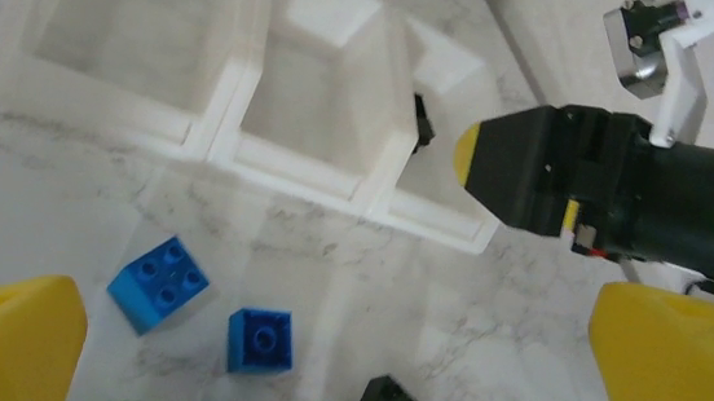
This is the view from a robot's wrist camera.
Operator: With col = 1 - int(2 * x / width), which index would the studded blue brick near (162, 280) get, column 1 or column 0?
A. column 0 B. column 1
Robot: B
Operator: Would the blue lego near (260, 349) have a smaller row number than the studded blue brick near (162, 280) in an image array where row 0 is the top?
A. yes B. no
Robot: B
